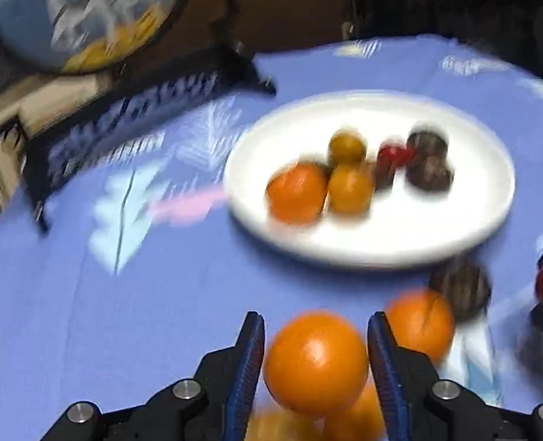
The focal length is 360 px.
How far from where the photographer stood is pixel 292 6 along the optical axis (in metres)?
1.059

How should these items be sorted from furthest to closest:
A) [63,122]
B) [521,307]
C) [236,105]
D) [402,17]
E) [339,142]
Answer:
[402,17] → [236,105] → [63,122] → [339,142] → [521,307]

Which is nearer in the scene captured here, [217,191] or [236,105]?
[217,191]

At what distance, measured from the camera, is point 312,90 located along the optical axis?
0.508 metres

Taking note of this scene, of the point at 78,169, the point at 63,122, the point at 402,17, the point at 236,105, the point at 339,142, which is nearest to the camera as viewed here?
the point at 339,142

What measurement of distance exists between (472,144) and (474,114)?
107 mm

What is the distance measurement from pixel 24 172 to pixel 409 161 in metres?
0.433

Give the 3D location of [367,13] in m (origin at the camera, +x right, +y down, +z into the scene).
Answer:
(0.301, -0.706, 1.031)

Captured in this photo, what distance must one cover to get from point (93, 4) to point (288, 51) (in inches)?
35.55

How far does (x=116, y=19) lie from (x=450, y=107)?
450 mm

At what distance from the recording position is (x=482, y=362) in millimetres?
174

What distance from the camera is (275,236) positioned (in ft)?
0.775

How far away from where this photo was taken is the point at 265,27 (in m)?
1.093

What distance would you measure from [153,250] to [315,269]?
145 millimetres

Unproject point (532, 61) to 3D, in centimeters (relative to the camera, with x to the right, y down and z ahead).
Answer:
(108.8, -70.9, 111.8)

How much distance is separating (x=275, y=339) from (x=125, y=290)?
20.8 cm

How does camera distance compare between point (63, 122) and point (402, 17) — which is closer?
point (63, 122)

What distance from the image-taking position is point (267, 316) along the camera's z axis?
23.3 cm

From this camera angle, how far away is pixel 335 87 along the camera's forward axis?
501 millimetres

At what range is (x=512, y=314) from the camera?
19.1 cm

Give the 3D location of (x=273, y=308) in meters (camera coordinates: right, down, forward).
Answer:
(0.001, 0.059, 0.237)

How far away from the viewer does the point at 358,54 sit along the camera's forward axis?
0.607 meters

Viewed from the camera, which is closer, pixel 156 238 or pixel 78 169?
pixel 156 238
